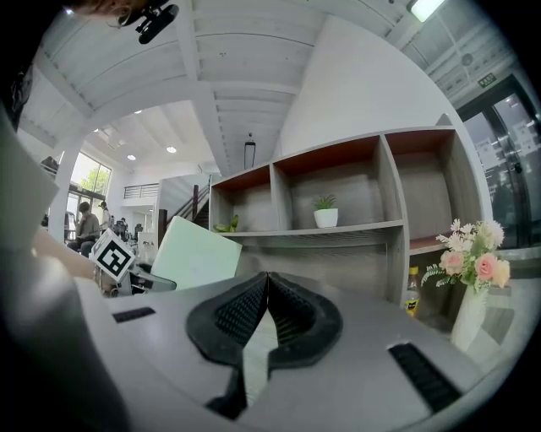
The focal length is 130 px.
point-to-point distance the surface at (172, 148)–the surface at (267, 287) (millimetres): 5366
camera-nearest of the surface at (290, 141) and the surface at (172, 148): surface at (290, 141)
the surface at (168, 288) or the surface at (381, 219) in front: surface at (168, 288)
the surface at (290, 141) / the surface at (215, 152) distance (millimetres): 1618
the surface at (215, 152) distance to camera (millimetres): 2392
